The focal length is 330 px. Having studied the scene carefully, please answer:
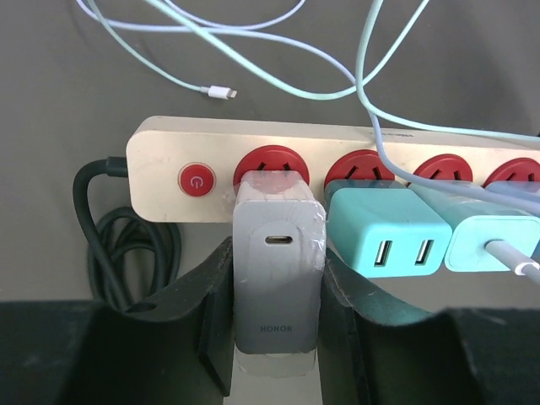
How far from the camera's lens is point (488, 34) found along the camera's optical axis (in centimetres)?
32.7

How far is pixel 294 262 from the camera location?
107mm

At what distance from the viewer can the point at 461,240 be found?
0.132 meters

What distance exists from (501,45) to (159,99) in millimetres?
338

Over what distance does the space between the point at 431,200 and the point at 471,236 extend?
24 millimetres

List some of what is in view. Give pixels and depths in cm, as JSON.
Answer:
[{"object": "beige power strip", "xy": [337, 143], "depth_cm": 15.4}, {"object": "red switch", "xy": [196, 180], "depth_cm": 15.1}, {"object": "grey HONOR plug", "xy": [278, 270], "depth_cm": 10.7}]

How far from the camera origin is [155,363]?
0.055 meters

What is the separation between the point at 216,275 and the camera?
9.9 cm

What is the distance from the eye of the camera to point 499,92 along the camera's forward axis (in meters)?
0.327

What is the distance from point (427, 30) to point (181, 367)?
356 mm

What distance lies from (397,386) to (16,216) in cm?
26.7

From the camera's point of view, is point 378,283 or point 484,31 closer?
point 378,283

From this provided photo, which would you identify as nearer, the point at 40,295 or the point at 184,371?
the point at 184,371

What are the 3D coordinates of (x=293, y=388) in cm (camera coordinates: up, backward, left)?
(-15.2, -26.8, -1.5)

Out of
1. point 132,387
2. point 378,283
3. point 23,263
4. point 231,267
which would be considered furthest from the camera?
point 378,283

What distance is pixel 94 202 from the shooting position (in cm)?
23.9

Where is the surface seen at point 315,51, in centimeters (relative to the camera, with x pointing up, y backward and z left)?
(13.0, -28.2, -3.6)

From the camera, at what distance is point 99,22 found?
0.244 metres
